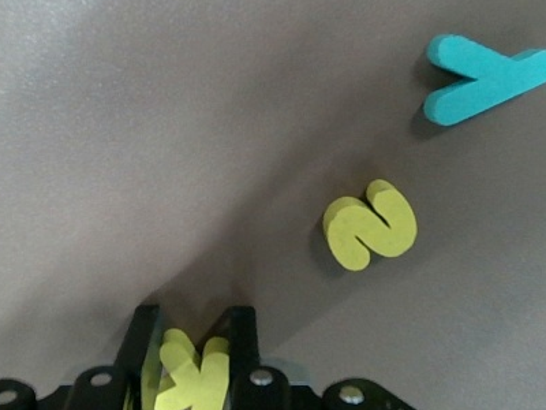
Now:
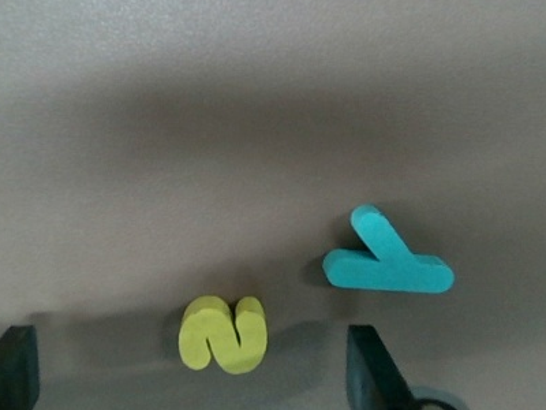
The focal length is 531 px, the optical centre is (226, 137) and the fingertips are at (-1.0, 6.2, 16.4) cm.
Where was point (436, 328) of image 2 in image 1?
out of view
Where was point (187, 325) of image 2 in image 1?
[332, 234]
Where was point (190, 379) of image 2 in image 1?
[359, 283]
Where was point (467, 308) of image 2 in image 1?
out of view
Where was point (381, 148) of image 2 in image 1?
out of view
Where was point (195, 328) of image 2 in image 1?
[340, 232]
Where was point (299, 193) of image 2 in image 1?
[367, 60]
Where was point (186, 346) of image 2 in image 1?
[341, 253]
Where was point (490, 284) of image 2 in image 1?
out of view
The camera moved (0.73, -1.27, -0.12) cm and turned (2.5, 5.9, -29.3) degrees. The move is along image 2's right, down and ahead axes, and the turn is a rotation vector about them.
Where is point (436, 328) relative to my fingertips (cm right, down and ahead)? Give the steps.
In image 1: out of view, so can't triangulate
Depth by eye ≈ 15.5 cm
Right of the camera = (x - centre x) × depth / focal length = (436 - 226) × 15.5 / 531 = 6.1 cm
Down from the camera = (y - centre y) × depth / focal length = (328 - 137) × 15.5 / 531 = 5.6 cm
From the fingertips = (right, down, depth) - fingertips = (6.1, 5.6, 15.5) - (-1.0, 6.2, 16.4) = (7.1, -0.6, -0.9) cm
Would closing now pinch that exact spot? no
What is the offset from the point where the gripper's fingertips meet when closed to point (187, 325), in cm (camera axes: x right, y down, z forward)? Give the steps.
In image 1: (332, 234)
Lens distortion: small
Corrected for the turn = (332, 234) rotated by (-2.5, -5.9, 29.3) degrees = (213, 282)
Disparity in y = 282 - 325 = -43 px
Pixels from centre = 282 - 137 = 145 px
Depth = (focal length × move down - pixels from centre × move ahead) / disparity = (531 × (-1.27) - 145 × (-0.12)) / (-43) = (-674.37 - (-17.4)) / (-43) = -656.97 / (-43) = 15.3 cm
Right of the camera = (x - centre x) × depth / focal length = (187 - 226) × 15.3 / 531 = -1.1 cm
Down from the camera = (y - centre y) × depth / focal length = (325 - 137) × 15.3 / 531 = 5.4 cm
From the fingertips = (right, down, depth) - fingertips = (-1.1, 5.4, 15.3) - (-1.0, 6.2, 16.4) = (-0.1, -0.8, -1.1) cm
Would closing now pinch that exact spot? yes
